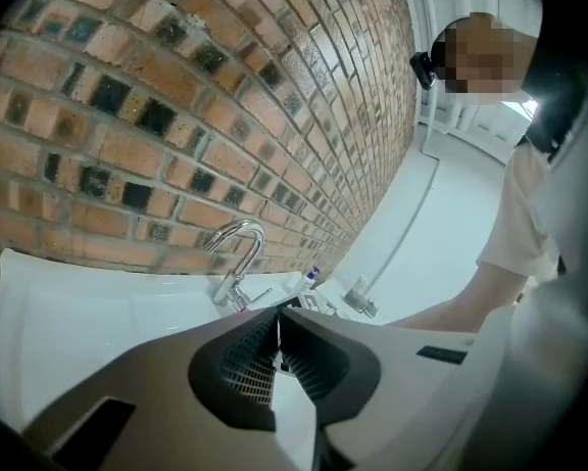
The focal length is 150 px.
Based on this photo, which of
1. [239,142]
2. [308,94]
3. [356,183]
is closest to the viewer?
[239,142]

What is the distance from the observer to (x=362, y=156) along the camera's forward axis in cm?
64.2

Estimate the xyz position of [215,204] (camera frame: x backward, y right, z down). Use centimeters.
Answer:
(-29.3, -16.2, -6.4)

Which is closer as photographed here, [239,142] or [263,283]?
[239,142]

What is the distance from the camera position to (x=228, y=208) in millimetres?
320

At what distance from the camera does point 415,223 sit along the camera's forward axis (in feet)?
4.180

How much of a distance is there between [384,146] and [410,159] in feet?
3.040

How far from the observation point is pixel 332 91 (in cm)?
31.3

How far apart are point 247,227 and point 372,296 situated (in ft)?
4.985

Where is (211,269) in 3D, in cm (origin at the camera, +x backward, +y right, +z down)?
(-38.7, -22.5, 9.5)

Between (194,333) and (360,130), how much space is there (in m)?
0.714

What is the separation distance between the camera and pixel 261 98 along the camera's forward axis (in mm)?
223

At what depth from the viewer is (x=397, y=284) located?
129.0 centimetres

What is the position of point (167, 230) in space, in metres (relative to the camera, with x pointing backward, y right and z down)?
(-0.243, -0.242, -0.008)

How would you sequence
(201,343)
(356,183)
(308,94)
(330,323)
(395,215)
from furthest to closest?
(395,215)
(356,183)
(308,94)
(330,323)
(201,343)

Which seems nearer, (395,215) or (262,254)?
(262,254)

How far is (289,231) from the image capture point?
0.555m

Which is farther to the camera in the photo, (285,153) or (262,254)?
(262,254)

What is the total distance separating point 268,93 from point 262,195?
22.6cm

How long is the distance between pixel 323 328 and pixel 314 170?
460 mm

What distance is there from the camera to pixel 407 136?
3.558 feet

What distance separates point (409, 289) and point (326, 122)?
155.0cm

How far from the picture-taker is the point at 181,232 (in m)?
0.268
